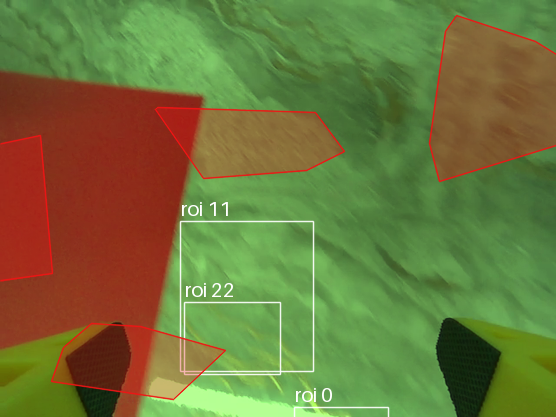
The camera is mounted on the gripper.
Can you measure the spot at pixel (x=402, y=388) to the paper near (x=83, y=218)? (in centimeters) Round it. 19 centimetres
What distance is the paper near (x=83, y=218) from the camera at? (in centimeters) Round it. 19 centimetres
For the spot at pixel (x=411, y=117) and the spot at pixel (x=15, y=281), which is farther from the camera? the spot at pixel (x=15, y=281)
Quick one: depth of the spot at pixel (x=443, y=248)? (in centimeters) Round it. 15 centimetres
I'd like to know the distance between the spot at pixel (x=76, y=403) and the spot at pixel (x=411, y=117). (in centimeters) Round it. 16 centimetres
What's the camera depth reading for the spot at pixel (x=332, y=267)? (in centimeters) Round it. 16 centimetres
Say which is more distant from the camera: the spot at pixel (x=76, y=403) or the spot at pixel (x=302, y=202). the spot at pixel (x=302, y=202)
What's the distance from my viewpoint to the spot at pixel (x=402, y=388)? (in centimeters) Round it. 15 centimetres
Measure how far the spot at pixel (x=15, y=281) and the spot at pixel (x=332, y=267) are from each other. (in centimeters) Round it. 19 centimetres
